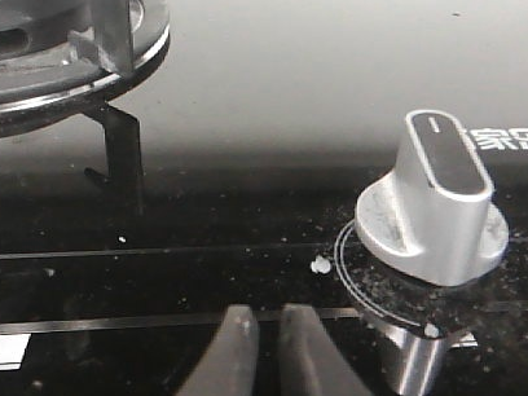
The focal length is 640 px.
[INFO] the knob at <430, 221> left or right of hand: right
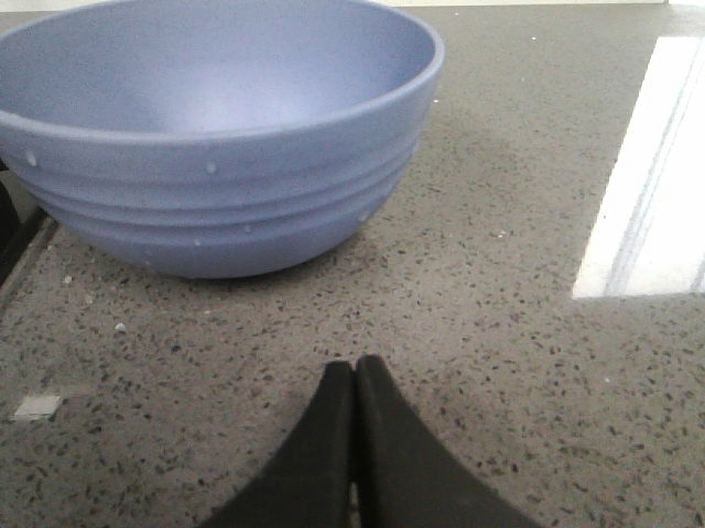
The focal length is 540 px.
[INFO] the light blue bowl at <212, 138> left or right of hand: left
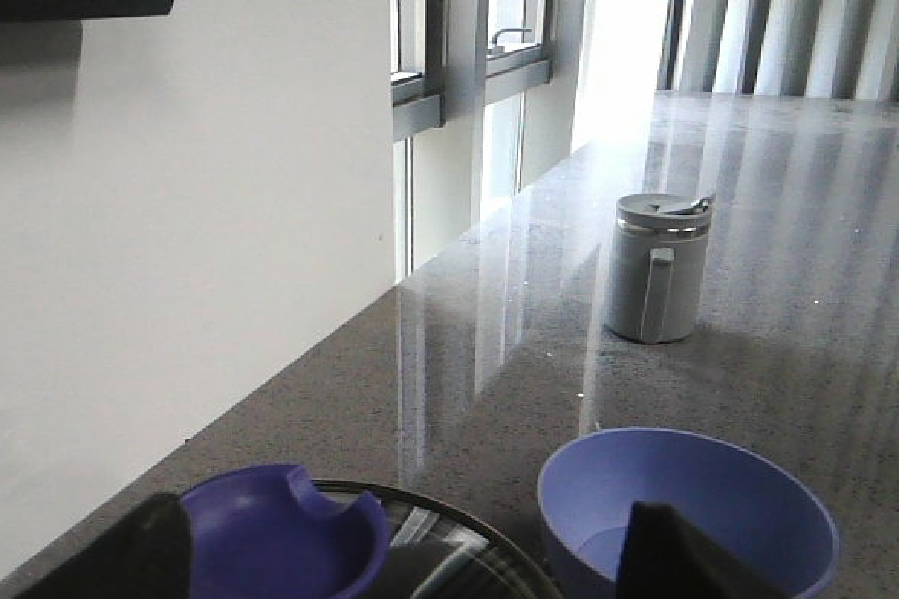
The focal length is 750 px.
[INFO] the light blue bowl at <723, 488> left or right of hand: right
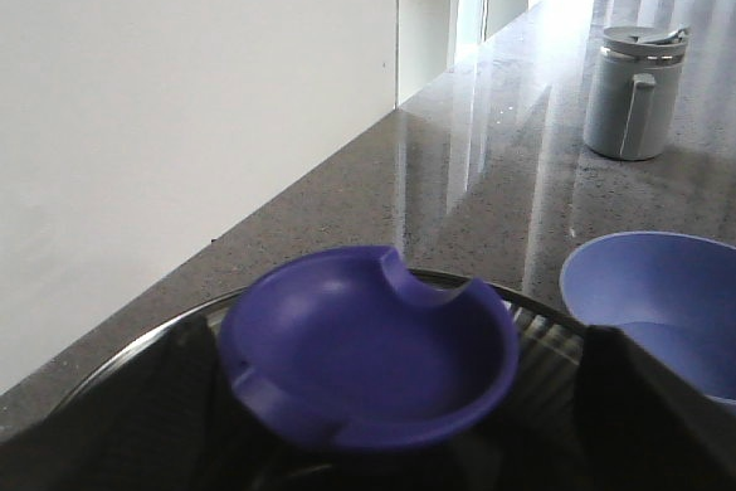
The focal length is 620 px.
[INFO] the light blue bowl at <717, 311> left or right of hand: right
